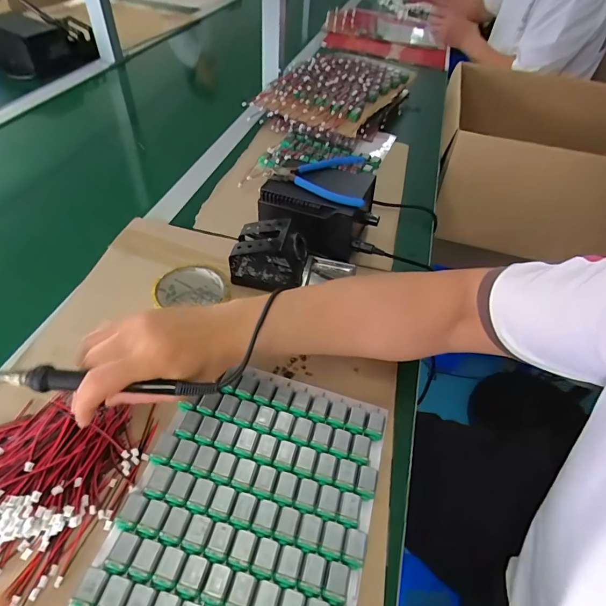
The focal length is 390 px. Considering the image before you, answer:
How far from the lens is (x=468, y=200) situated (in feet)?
2.80

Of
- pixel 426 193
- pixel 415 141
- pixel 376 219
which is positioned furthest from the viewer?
pixel 415 141

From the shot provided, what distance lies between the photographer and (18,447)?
1.096 ft

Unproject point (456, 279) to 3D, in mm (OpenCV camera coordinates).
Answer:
(157, -24, 394)

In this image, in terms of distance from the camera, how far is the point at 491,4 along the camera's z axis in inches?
62.90

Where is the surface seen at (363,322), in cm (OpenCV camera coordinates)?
(6.1, 1.9, 38.9)

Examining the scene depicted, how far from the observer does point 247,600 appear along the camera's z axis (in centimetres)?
28.9

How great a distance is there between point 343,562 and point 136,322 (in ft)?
0.85

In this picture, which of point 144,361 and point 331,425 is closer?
point 144,361

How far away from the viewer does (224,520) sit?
32.3 centimetres

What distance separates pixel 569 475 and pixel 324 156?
24.65 inches

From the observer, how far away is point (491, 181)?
0.82 meters

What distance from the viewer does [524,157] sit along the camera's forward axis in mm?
772

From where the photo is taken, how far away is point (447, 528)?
0.50 meters

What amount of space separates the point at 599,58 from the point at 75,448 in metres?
1.56

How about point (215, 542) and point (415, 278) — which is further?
point (415, 278)

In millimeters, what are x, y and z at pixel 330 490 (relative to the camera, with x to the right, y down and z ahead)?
(25, 168, 346)

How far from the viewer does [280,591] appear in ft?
0.97

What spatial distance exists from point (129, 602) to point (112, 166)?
1.24 meters

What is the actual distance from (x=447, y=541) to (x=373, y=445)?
23.4cm

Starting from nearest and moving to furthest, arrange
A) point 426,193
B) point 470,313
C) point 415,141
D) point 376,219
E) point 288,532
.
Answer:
point 288,532, point 470,313, point 376,219, point 426,193, point 415,141

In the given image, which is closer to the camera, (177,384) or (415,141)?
(177,384)
